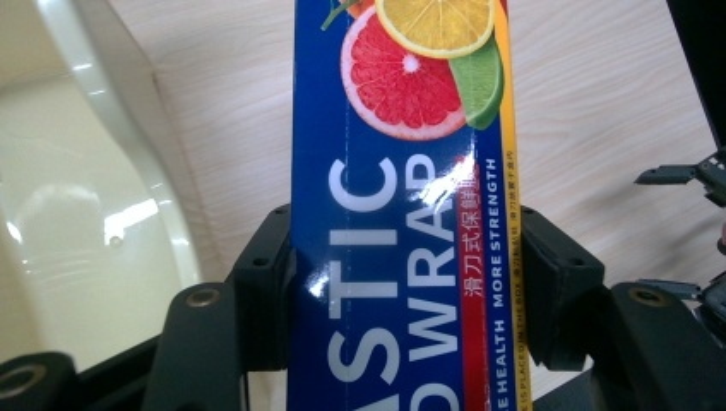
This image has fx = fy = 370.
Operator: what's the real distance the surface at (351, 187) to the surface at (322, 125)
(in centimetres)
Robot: I get 1.6 cm.
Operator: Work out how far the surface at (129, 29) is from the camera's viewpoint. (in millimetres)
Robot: Maybe 279 mm.
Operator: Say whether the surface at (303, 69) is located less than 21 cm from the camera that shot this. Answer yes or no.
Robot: Yes.
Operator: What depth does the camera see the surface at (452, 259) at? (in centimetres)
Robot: Depth: 8.2 cm.
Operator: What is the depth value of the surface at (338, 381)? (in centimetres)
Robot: Maybe 7.8 cm.
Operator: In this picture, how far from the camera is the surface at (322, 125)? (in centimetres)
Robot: Estimated at 8.5 cm.
